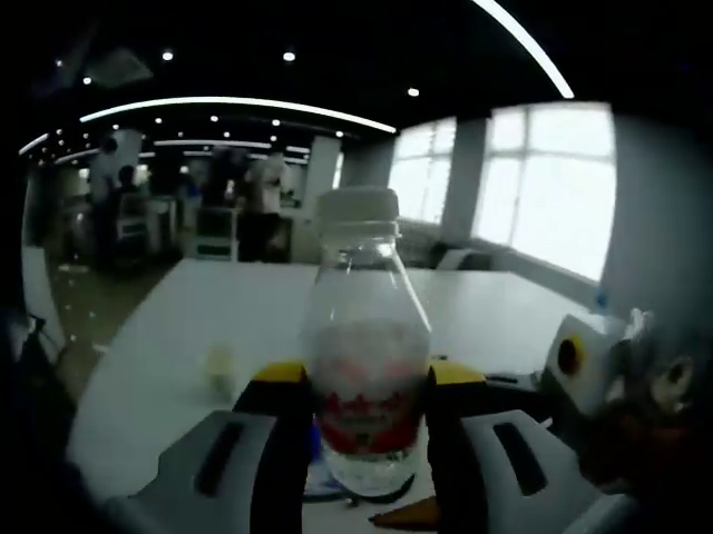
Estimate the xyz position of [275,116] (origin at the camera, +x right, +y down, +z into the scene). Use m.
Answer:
(-1.888, -3.025, 4.030)

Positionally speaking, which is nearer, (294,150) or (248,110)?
(248,110)

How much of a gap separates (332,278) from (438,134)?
13.035ft

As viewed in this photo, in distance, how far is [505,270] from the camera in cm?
228.7

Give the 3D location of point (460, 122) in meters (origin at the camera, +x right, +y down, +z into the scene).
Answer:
(1.363, -1.980, 2.790)

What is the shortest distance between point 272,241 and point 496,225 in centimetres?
266.1

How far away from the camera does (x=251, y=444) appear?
0.047 metres

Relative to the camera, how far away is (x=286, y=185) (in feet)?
8.393

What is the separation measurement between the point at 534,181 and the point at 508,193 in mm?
368

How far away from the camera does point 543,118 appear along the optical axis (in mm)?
1670

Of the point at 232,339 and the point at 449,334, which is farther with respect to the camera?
the point at 449,334

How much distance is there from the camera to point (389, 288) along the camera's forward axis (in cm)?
8.3

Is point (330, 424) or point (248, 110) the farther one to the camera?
point (248, 110)

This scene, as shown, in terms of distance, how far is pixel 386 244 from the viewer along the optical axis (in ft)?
0.277

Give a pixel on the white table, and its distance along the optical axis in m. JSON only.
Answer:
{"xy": [201, 323], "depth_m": 0.494}

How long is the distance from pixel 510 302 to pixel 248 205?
2.553 meters

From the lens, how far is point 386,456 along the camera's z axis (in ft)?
0.261

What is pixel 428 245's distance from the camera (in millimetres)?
2607
